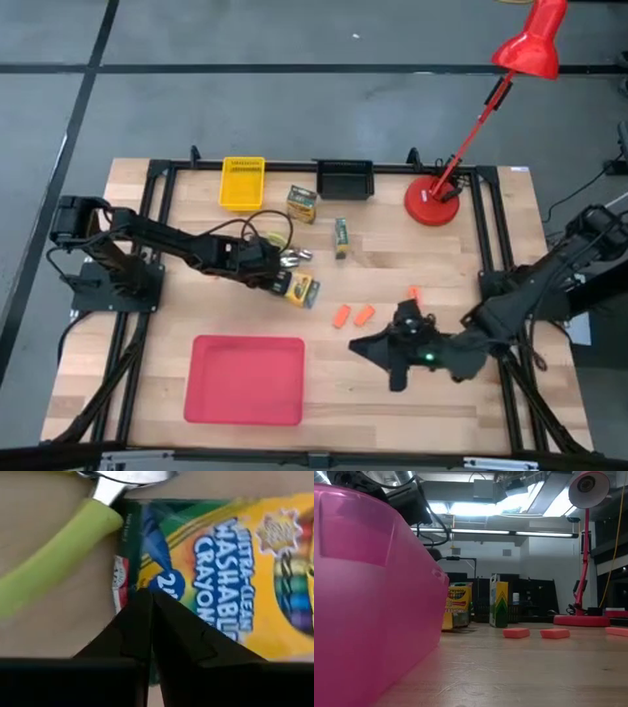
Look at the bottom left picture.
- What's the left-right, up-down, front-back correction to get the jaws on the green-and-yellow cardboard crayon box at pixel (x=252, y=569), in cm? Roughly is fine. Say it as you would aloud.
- Five centimetres to the right; one centimetre up; one centimetre forward
